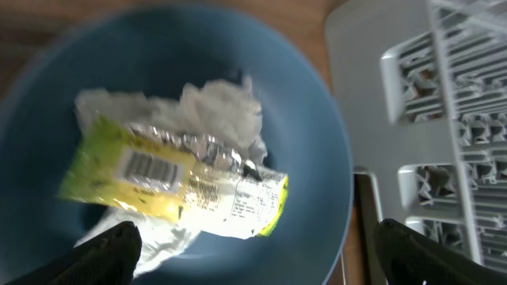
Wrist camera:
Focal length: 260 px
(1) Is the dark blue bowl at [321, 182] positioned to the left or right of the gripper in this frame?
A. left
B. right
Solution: B
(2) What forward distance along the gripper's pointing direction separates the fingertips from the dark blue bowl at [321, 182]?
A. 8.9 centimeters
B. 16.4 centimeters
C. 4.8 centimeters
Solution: A
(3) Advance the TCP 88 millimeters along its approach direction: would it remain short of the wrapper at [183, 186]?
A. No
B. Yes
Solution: A
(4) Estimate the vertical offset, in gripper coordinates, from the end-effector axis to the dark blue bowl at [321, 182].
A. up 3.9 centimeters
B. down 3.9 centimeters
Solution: B
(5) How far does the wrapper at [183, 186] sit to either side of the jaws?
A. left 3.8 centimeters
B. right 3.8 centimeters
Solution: A
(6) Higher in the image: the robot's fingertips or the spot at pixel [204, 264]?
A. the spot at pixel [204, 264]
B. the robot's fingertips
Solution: B
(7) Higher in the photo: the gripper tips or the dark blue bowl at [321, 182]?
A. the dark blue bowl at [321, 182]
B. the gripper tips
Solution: A
